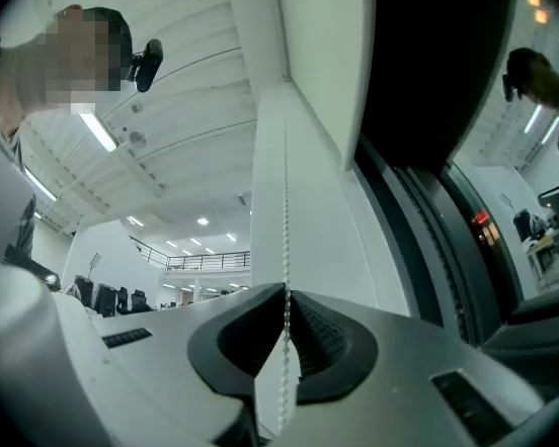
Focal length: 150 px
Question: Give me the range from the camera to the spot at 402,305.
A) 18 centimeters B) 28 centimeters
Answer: A

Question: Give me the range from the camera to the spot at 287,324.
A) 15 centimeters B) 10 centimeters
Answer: B

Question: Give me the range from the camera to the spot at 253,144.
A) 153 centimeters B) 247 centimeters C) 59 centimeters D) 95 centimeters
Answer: A

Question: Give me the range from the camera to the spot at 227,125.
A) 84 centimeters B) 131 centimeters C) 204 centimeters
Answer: B

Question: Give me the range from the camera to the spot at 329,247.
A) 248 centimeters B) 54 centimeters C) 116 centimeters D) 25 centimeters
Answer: D

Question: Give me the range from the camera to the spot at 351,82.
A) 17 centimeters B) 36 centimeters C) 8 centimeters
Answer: A

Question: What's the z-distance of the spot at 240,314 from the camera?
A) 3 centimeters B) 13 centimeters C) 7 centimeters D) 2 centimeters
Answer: C

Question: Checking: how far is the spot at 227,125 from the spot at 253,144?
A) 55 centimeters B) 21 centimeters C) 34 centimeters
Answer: C

